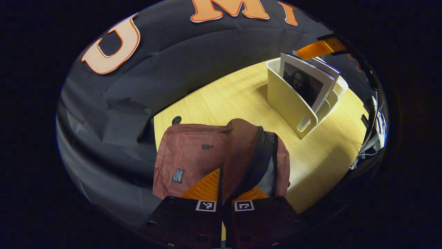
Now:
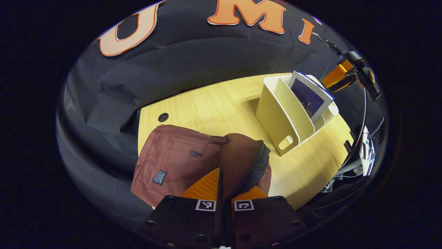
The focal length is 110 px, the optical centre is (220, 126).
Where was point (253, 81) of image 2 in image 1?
[258, 68]
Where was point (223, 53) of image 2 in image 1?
[218, 47]
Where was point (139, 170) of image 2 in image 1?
[158, 172]
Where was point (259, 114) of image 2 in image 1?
[270, 100]
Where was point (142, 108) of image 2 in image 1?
[154, 116]
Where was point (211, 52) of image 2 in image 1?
[206, 48]
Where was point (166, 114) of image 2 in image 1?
[179, 117]
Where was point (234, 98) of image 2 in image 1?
[242, 88]
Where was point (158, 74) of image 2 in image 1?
[161, 80]
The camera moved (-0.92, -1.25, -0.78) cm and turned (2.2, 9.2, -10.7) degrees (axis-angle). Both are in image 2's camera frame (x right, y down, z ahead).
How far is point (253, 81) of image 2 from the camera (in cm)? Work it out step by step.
Same point in image 1: (258, 68)
Lens distortion: too large to triangulate
Estimated depth ≈ 60.5 cm
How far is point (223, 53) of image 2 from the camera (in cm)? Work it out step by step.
Same point in image 1: (218, 47)
Lens distortion: too large to triangulate
Estimated depth ≈ 37.4 cm
